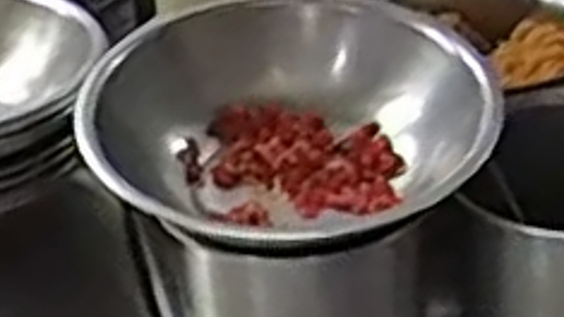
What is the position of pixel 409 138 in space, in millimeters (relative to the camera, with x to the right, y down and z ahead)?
(54, -9, 594)

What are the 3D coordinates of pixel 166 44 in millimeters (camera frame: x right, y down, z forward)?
(-48, -47, 572)

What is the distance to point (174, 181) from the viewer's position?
0.582 m

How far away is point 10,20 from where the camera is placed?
721mm

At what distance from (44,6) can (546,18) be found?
0.847 feet

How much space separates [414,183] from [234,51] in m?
0.096

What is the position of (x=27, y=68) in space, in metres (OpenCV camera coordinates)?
(-0.131, -0.046, 0.709)

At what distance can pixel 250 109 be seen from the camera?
614 millimetres

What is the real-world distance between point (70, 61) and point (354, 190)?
0.189 m

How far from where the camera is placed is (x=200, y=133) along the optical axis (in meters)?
0.602

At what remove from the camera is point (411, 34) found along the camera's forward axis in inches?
23.94

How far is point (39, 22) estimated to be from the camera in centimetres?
71.5

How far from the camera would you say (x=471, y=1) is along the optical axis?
2.359ft

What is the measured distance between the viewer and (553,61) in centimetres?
67.4

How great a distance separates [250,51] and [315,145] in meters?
0.050

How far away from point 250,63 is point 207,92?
25 mm

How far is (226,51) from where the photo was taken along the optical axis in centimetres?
59.6

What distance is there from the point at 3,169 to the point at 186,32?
0.376 feet
